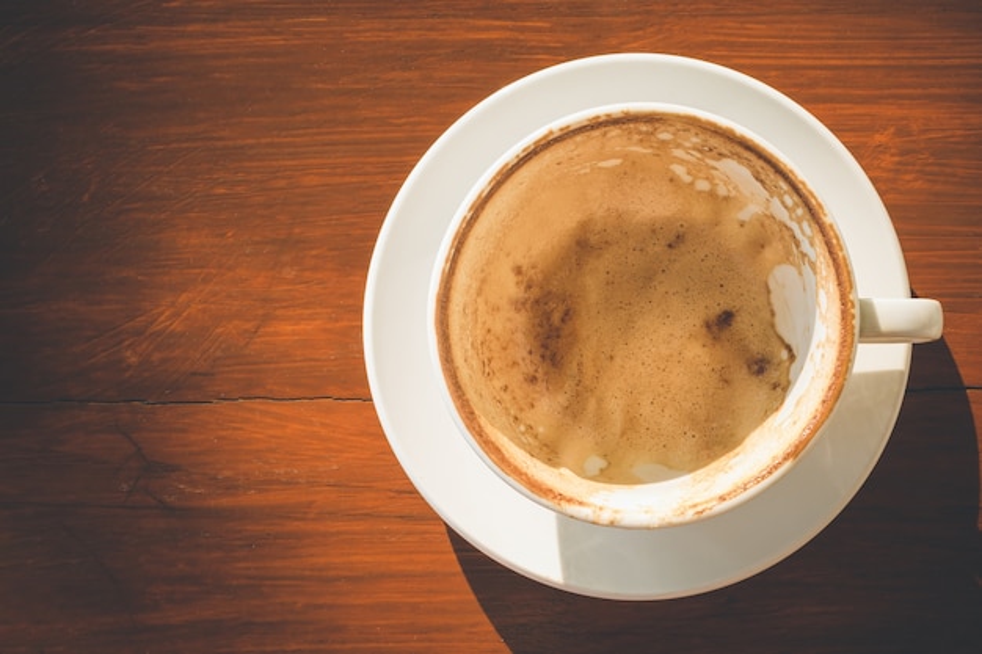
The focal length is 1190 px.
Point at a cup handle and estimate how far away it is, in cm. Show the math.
Location: (899, 320)
Edge pixels: (860, 320), (943, 320)
Size in the image = 943 - 860 = 83 px
Actual size ~ 2.0 cm
Depth = focal length * actual size / size in the image = 1190 * 2.0 / 83 = 28.7 cm
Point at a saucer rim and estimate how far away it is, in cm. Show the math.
Location: (505, 101)
Edge pixels: (378, 406), (877, 199)
Size in the image = sqrt((877 - 378)**2 + (406 - 199)**2) = 540 px
Actual size ~ 14.4 cm
Depth = focal length * actual size / size in the image = 1190 * 14.4 / 540 = 31.7 cm
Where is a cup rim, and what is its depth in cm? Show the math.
Location: (706, 504)
Edge pixels: (546, 124), (741, 504)
Size in the image = sqrt((741 - 546)**2 + (504 - 124)**2) = 427 px
Actual size ~ 10.2 cm
Depth = focal length * actual size / size in the image = 1190 * 10.2 / 427 = 28.4 cm
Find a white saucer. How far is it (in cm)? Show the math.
Location: (501, 502)
Edge pixels: (524, 79), (717, 587)
Size in the image = sqrt((717 - 524)**2 + (587 - 79)**2) = 543 px
Actual size ~ 14.5 cm
Depth = focal length * actual size / size in the image = 1190 * 14.5 / 543 = 31.8 cm
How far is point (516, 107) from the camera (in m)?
0.317
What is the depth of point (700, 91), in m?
0.312
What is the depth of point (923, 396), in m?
0.350
